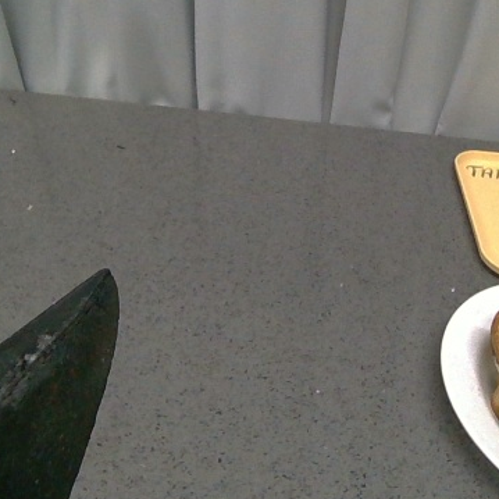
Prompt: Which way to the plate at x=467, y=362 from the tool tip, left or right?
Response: right

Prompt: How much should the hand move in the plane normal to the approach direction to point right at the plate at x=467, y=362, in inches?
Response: 4.5 to the right and 9.5 down

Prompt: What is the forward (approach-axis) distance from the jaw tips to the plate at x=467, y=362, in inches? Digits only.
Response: 8.1

